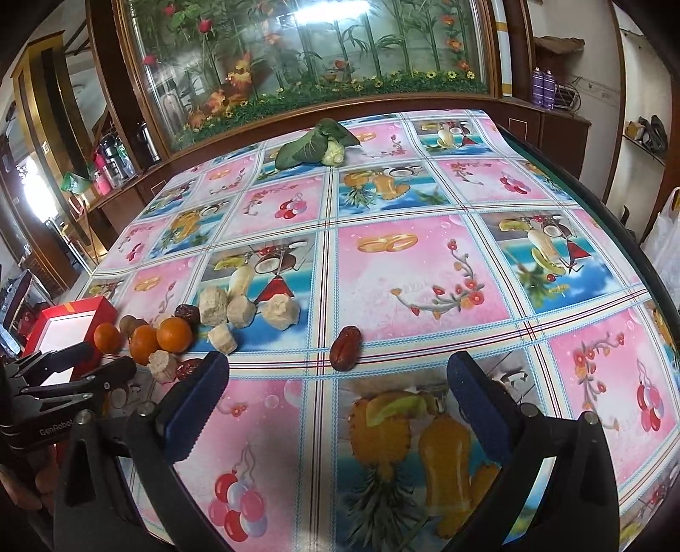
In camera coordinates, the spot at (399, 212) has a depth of 9.9in.
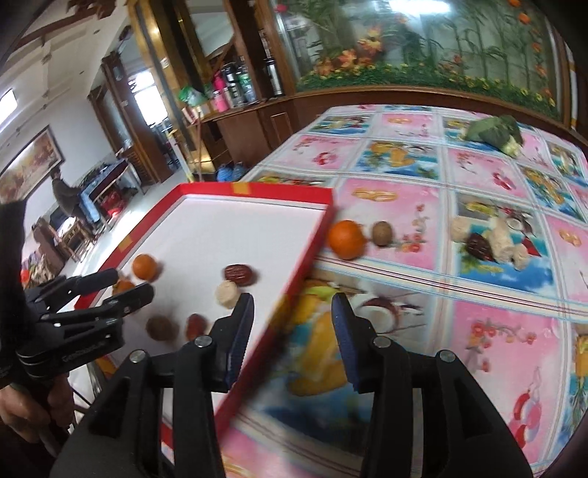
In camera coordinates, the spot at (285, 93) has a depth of 48.8in.
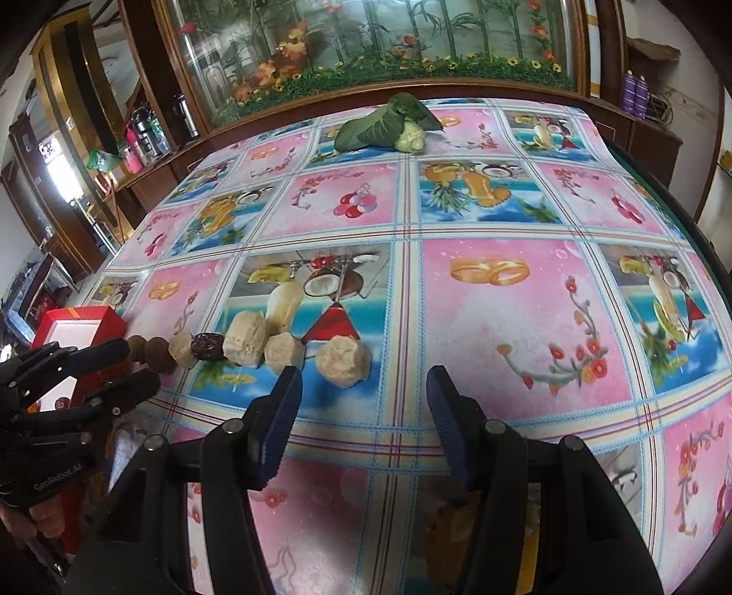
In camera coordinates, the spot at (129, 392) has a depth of 4.3in.
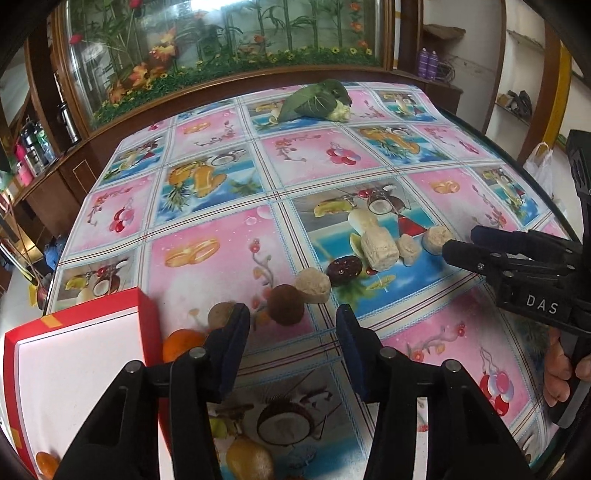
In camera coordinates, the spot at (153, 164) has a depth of 11.6in.
